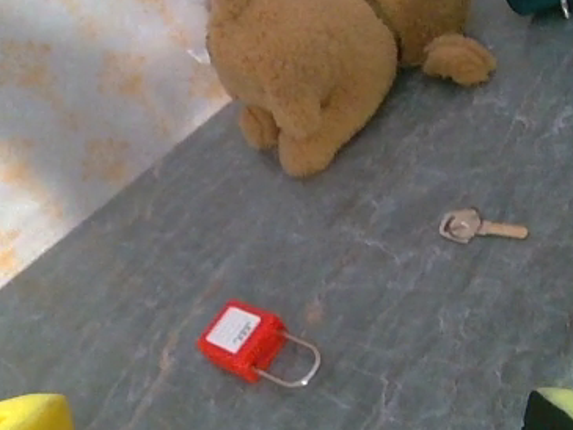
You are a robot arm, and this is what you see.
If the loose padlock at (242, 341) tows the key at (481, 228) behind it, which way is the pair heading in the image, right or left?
left

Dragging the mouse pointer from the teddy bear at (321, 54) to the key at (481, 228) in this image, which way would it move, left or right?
right

